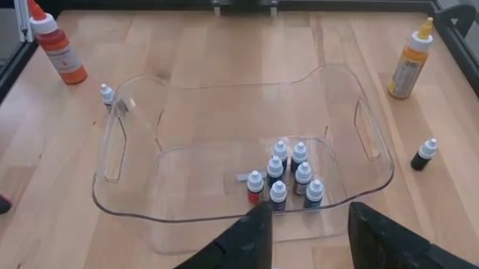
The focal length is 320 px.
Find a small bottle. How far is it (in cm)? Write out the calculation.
Pixel: (414, 54)
Opposite edges: (396, 98), (430, 18)
Size in the image = √((430 - 396)² + (98 - 18)²) = 87 px
True size ≈ 11.5 cm
Depth = focal length · true size / size in the image = 320 · 11.5 / 87 = 42.3 cm
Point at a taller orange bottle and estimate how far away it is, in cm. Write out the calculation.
Pixel: (51, 37)
Opposite edges: (42, 48), (64, 33)
Size in the image = √((64 - 42)² + (48 - 33)²) = 27 px
True size ≈ 3.6 cm
Depth = focal length · true size / size in the image = 320 · 3.6 / 27 = 42.7 cm
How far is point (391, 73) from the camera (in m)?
0.529
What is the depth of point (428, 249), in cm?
7.1
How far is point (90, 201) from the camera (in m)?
0.366
